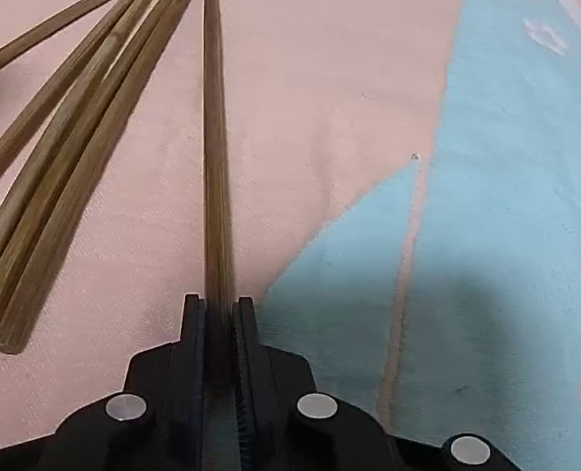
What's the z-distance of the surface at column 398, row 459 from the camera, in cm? 7.4 cm
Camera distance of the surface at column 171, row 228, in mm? 148 mm
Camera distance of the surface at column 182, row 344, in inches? 4.0 in
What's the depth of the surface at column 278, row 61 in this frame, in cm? 20.7 cm
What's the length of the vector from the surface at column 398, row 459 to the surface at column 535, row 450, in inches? 2.9 in
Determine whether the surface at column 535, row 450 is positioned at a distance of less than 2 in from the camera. Nope
